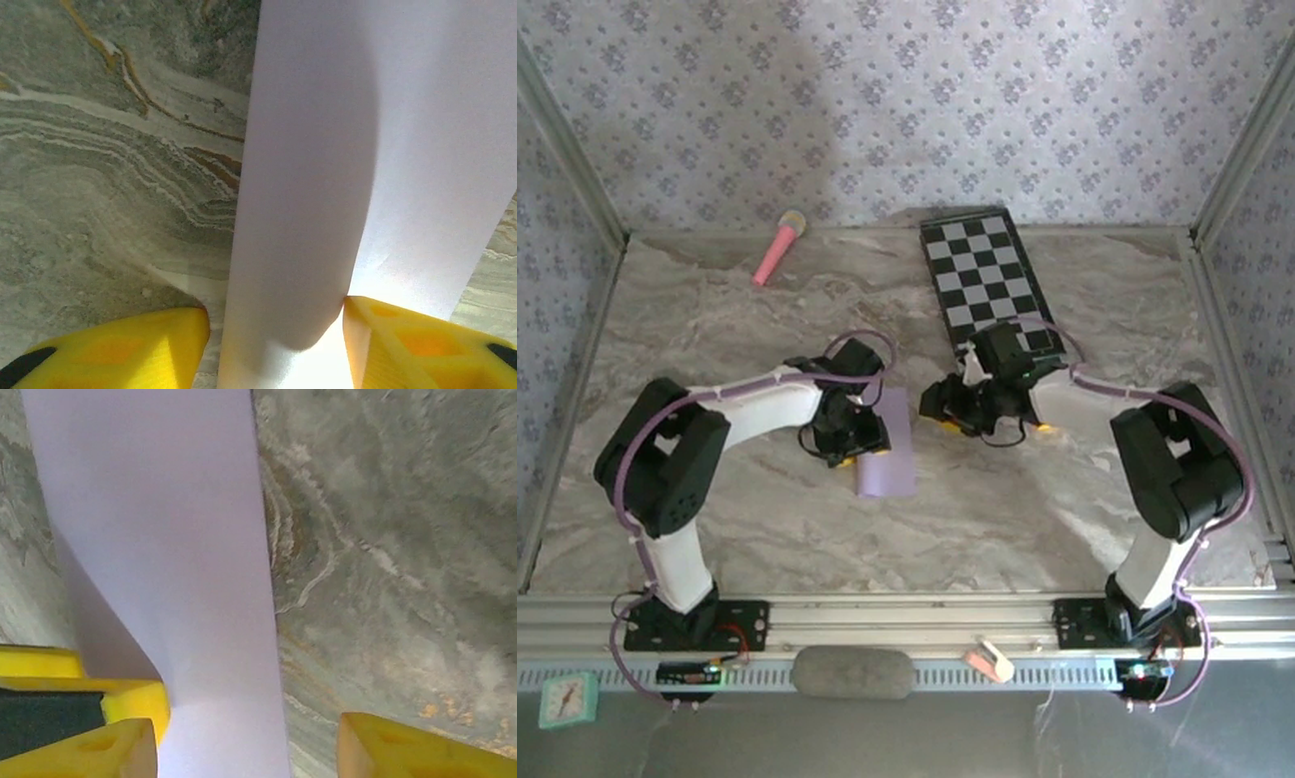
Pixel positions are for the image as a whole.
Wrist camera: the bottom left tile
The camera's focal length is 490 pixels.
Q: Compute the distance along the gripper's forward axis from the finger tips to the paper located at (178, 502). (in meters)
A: approximately 0.082 meters
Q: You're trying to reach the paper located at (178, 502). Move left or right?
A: left
